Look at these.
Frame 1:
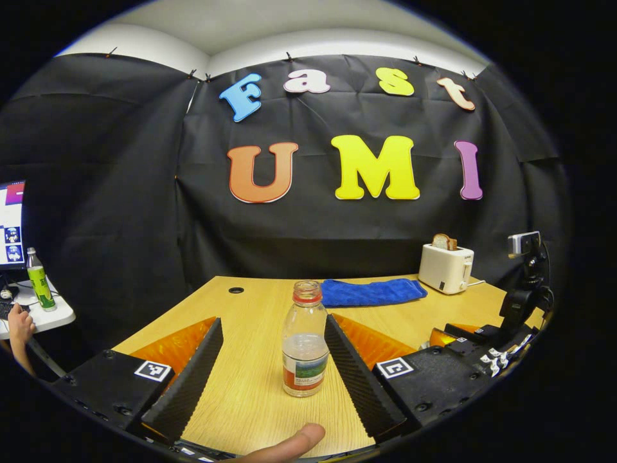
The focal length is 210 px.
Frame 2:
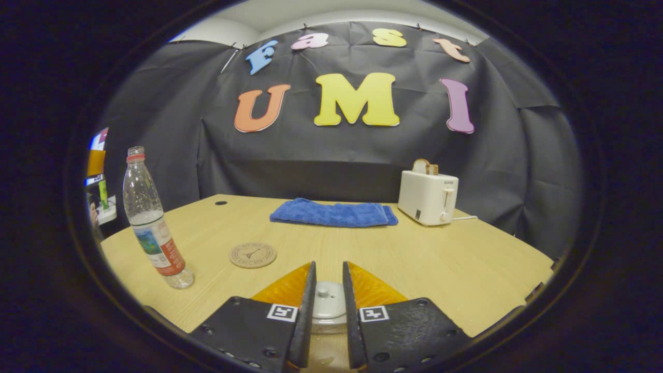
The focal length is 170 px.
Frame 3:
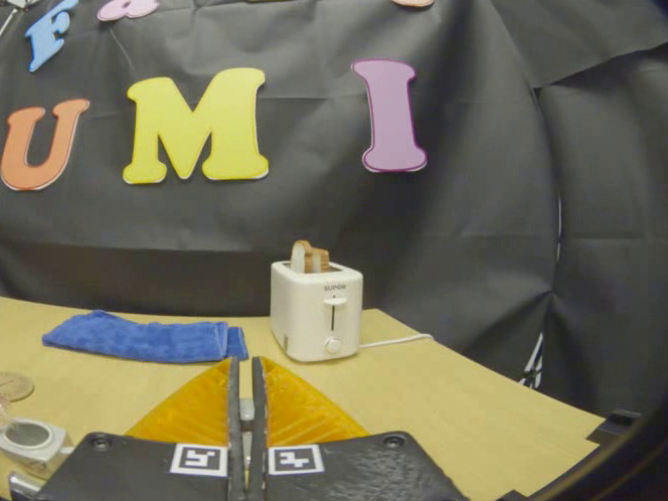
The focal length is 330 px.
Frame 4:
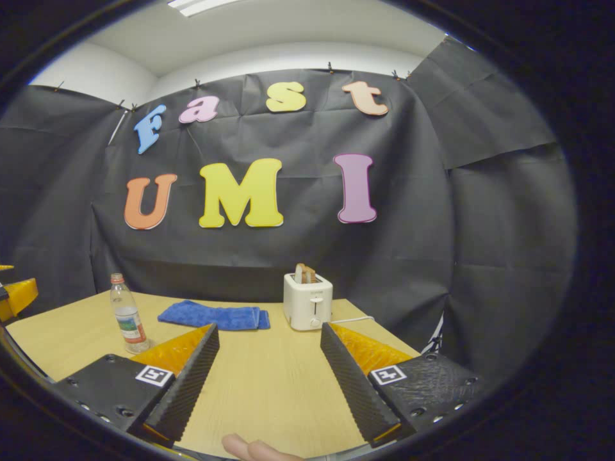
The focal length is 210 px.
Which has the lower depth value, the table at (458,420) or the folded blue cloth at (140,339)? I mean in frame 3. the table
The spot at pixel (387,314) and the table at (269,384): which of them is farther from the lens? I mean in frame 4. the spot at pixel (387,314)
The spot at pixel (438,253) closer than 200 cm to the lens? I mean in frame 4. yes
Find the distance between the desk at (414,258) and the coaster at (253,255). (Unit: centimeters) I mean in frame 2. 31.2 cm
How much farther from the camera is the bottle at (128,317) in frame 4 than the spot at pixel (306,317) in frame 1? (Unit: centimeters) 11.3 cm
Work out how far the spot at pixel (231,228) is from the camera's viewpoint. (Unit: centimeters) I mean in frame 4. 82.5 cm
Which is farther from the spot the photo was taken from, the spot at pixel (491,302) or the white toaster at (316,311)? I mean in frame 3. the spot at pixel (491,302)
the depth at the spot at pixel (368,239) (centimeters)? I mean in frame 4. 83.4 cm
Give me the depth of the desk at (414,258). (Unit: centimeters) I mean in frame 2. 28.9 cm
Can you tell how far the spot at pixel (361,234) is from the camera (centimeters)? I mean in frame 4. 83.4 cm
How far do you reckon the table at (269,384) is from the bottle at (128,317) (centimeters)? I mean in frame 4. 35.0 cm
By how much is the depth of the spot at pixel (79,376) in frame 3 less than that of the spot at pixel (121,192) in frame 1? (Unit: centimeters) 13.4 cm
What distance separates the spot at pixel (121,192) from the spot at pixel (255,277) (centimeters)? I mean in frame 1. 65.5 cm
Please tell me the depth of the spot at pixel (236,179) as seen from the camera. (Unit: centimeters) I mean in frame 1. 74.5 cm
